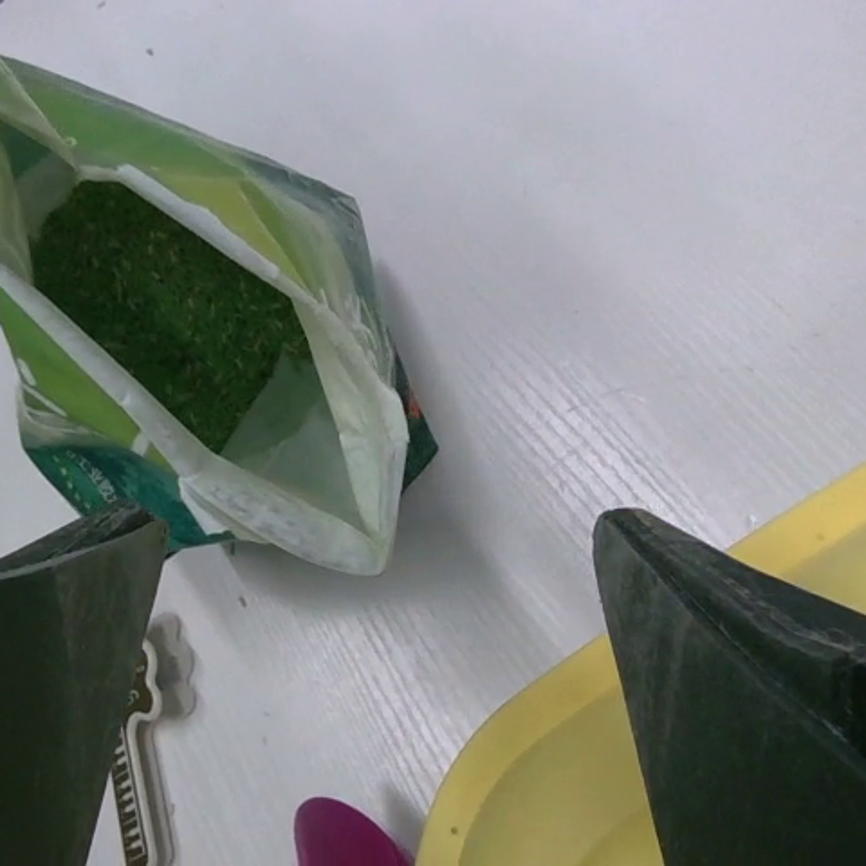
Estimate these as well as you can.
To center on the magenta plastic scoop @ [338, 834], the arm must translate left.
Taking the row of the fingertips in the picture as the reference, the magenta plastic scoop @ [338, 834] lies below it.
